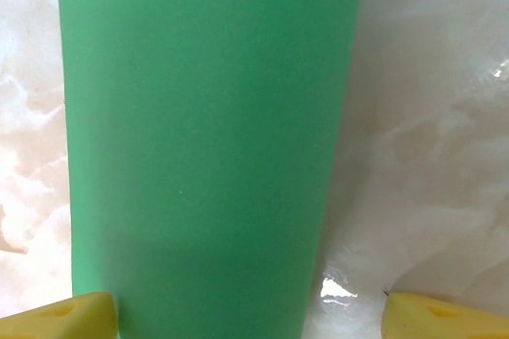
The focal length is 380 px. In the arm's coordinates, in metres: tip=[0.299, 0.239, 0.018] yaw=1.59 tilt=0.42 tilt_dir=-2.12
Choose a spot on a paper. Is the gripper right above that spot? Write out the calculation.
Paper: at (210, 125)
Spot straight below the gripper: (252, 309)
Gap right in the image ≈ -0.007 m
Gap up in the image ≈ 0.046 m
Image right, in the arm's axes = (cos(yaw), sin(yaw)) = (cos(1.59), sin(1.59)) = (-0.019, 1.000)
Image up, in the arm's axes = (-sin(yaw), cos(yaw)) = (-1.000, -0.019)
Move = gap right · image right + gap up · image up = -0.007 · (-0.019, 1.000) + 0.046 · (-1.000, -0.019) = (-0.046, -0.008) m
New position = tip + move = (0.299, 0.239) + (-0.046, -0.008) = (0.253, 0.231) m
Length of the move = √((-0.046)² + (-0.008)²) = 0.047 m
Lined up (within 0.02 m)? 0.047 ≥ 0.02, so no
